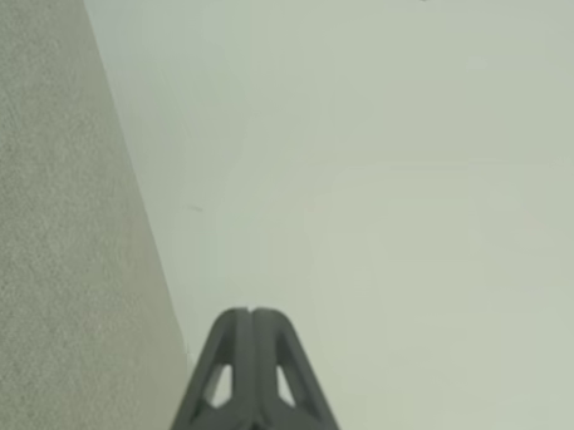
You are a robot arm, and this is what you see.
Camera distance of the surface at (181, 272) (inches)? 27.4
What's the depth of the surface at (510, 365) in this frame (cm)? 76.4
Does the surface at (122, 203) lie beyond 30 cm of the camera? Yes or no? Yes.
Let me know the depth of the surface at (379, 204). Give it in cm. 68.0
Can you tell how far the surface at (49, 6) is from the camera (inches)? 13.3
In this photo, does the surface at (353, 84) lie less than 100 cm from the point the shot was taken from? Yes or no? Yes.
